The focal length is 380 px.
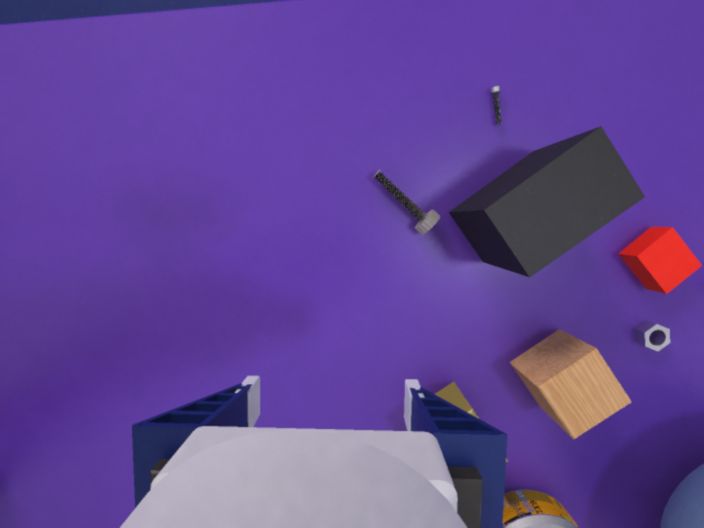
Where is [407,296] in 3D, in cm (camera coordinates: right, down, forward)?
(4.3, 2.6, 29.5)

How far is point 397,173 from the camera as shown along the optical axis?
0.931 ft

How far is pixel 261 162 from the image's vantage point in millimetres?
282

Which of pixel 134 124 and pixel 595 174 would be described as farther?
pixel 134 124

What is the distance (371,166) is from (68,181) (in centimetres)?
22.7

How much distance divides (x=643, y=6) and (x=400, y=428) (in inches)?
14.40

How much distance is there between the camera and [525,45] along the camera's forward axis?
27.4 centimetres

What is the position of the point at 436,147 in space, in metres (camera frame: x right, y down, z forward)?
(0.063, -0.088, 0.282)

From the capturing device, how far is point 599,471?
1.033 ft

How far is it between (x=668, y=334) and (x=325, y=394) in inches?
10.68

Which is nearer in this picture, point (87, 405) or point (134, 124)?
point (134, 124)

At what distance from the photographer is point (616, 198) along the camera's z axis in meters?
0.212

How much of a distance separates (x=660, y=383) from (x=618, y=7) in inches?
11.46

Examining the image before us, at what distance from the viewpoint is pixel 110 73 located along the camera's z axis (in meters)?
0.273

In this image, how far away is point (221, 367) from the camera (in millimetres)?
300

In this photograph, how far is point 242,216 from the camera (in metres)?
0.286
